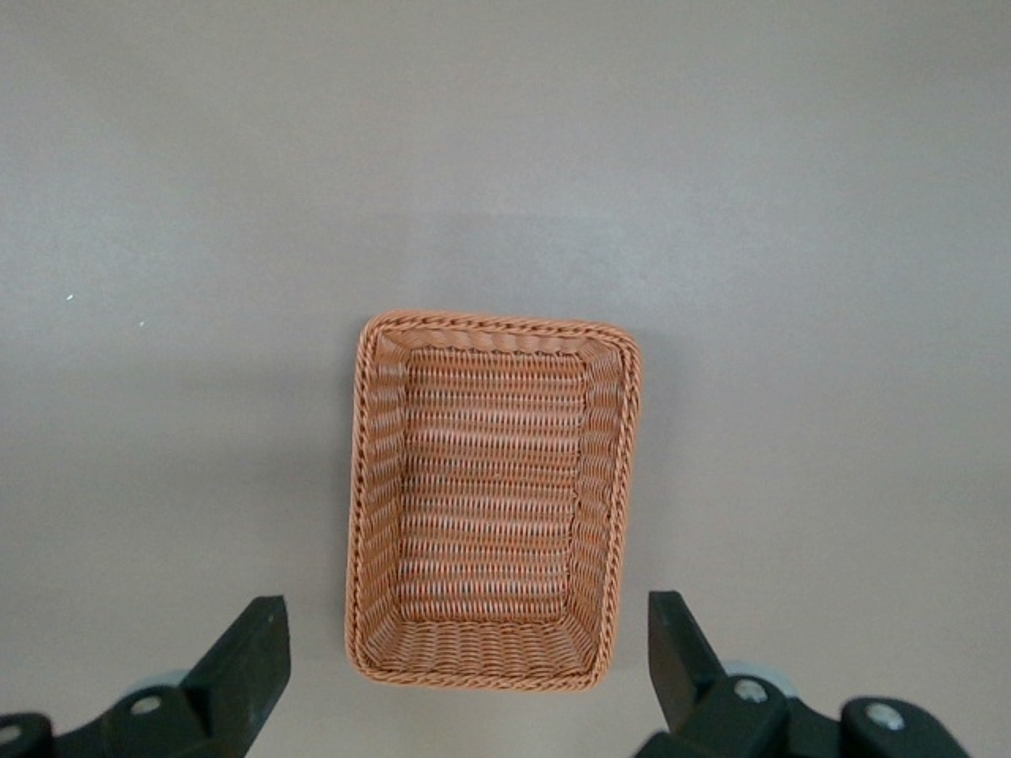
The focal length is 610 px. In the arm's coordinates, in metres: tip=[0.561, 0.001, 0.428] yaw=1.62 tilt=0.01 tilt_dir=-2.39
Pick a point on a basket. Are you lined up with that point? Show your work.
Basket: pixel (496, 422)
Spot straight below the gripper: (497, 397)
Gap right in the picture: about -0.001 m
Gap up in the picture: about -0.024 m
Picture right, in the arm's axes = (cos(yaw), sin(yaw)) = (cos(1.62), sin(1.62)) = (-0.049, 0.999)
Picture up, in the arm's axes = (-sin(yaw), cos(yaw)) = (-0.999, -0.049)
Move = gap right * picture right + gap up * picture up = -0.001 * (-0.049, 0.999) + (-0.024) * (-0.999, -0.049) = (0.024, 0.000) m
Target = tip + move = (0.561, 0.001) + (0.024, 0.000) = (0.585, 0.001) m
Distance to move = sqrt(0.024^2 + 0.000^2) = 0.024 m
Lined up (within 0.02 m)? 0.024 >= 0.02, so no
